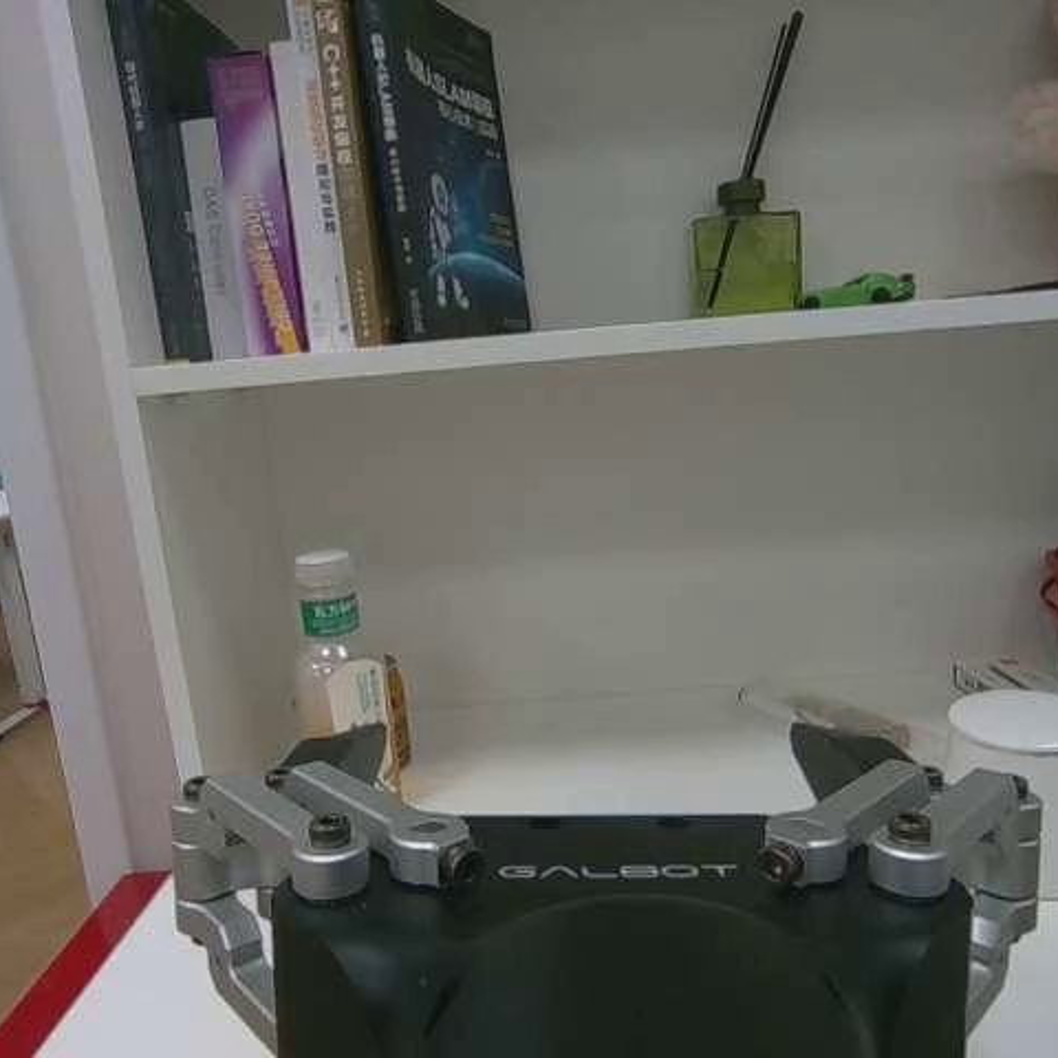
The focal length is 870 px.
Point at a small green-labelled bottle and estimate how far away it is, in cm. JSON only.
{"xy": [750, 276], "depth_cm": 73.7}
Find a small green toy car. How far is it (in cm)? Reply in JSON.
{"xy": [878, 287], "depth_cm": 53.9}
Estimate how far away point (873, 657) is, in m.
0.85
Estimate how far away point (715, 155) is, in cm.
75.6
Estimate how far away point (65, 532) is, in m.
0.83
